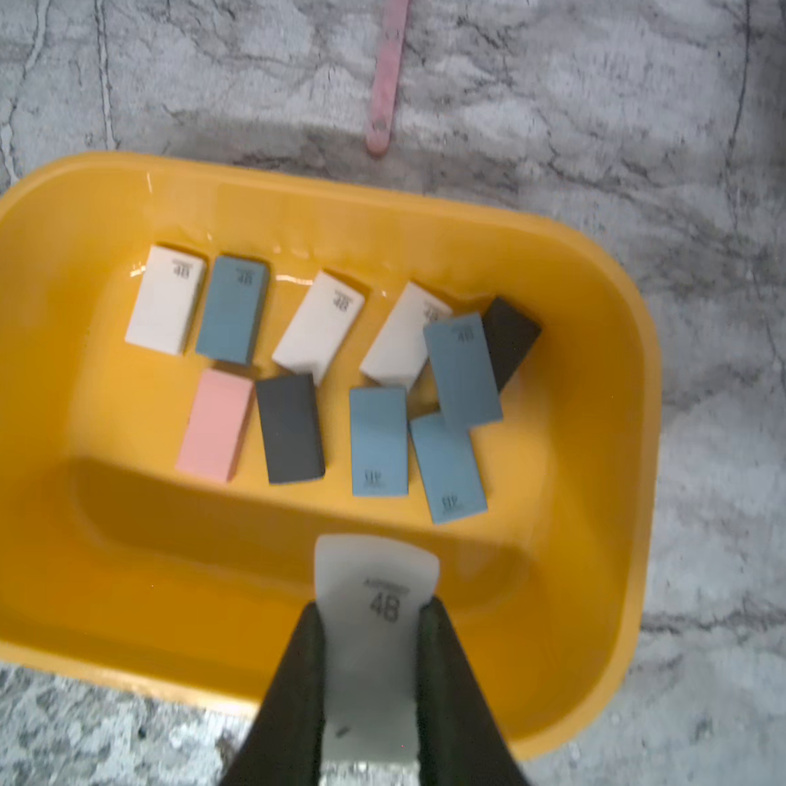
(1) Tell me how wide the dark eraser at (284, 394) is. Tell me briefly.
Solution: 2.5 centimetres
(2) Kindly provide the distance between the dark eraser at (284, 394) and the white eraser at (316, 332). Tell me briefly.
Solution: Roughly 3.0 centimetres.
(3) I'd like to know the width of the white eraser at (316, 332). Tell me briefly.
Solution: Probably around 2.5 centimetres.
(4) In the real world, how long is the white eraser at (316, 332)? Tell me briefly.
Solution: 4.4 centimetres.
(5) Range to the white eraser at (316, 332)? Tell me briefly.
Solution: 20.5 centimetres, roughly.
